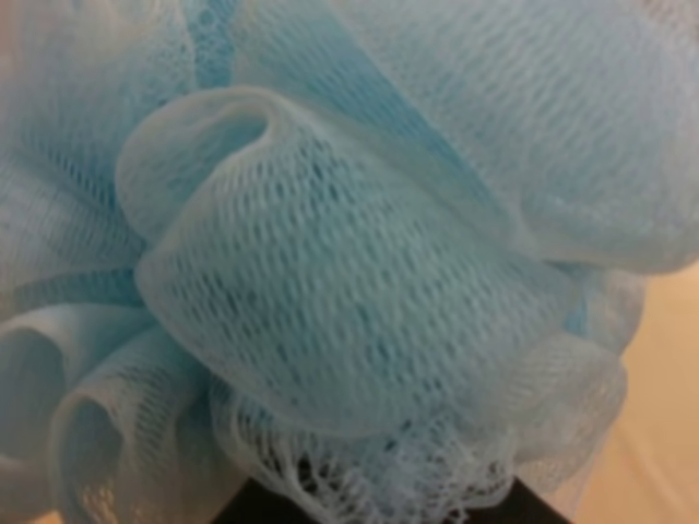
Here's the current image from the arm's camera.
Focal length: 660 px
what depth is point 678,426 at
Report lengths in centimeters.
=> About 51.5cm
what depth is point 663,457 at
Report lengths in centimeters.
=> About 49.5cm
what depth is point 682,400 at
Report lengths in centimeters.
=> About 53.1cm
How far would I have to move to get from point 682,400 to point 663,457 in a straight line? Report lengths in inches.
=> About 2.3in
